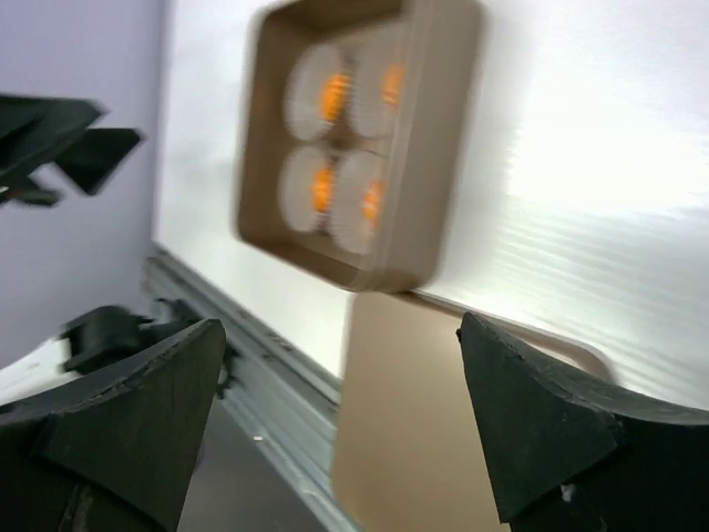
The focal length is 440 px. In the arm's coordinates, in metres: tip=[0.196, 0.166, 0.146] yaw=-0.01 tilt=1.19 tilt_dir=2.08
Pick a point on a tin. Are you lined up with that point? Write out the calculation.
Tin: at (432, 166)
Where the gripper would land if lowered straight down: (534, 313)
Gap right in the picture: about -0.045 m
Gap up in the picture: about 0.084 m
Picture right, in the arm's axes = (cos(yaw), sin(yaw)) = (cos(-0.01), sin(-0.01)) = (1.000, -0.010)
Picture up, in the arm's axes = (-sin(yaw), cos(yaw)) = (0.010, 1.000)
Move = gap right * picture right + gap up * picture up = -0.045 * (1.000, -0.010) + 0.084 * (0.010, 1.000) = (-0.044, 0.084) m
Target = tip + move = (0.196, 0.166) + (-0.044, 0.084) = (0.152, 0.250) m
Distance to move = sqrt((-0.044)^2 + 0.084^2) = 0.095 m
Lined up (within 0.02 m)? 0.095 >= 0.02, so no
